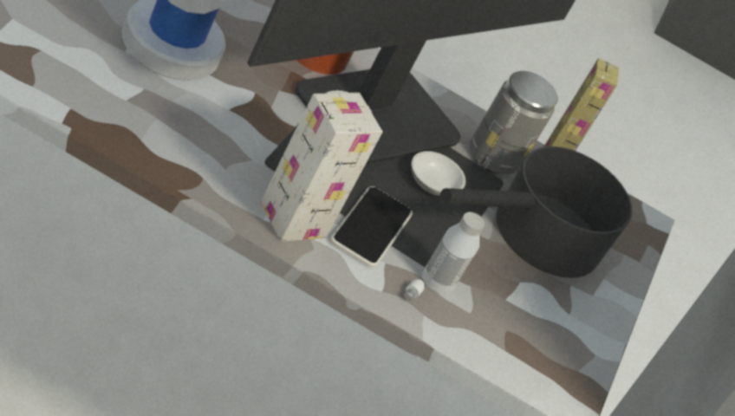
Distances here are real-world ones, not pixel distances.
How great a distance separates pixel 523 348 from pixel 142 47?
663mm

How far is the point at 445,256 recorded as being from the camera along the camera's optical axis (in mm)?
2327

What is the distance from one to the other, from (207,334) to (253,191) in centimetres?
69.5

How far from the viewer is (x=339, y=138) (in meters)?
2.203

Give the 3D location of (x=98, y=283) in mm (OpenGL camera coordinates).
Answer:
(-453, -128, -2993)

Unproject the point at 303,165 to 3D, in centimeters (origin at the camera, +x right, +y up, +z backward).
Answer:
(-8.1, 5.4, -225.9)

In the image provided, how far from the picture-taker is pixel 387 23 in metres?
2.411

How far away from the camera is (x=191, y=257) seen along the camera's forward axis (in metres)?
3.124

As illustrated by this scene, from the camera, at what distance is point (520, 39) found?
4.039 m

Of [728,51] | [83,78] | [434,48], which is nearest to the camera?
[83,78]

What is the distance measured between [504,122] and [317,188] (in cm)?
39.2

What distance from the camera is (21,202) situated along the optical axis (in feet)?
10.035

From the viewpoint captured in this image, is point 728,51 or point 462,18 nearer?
point 462,18

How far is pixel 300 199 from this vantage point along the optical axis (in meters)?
2.270

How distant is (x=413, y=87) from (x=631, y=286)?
17.30 inches

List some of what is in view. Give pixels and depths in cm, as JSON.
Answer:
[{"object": "pot", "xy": [565, 196], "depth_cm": 259.8}, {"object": "plug", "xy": [413, 289], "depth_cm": 232.6}]

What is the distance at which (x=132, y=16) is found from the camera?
247.4 cm

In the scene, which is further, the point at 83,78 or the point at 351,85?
the point at 351,85
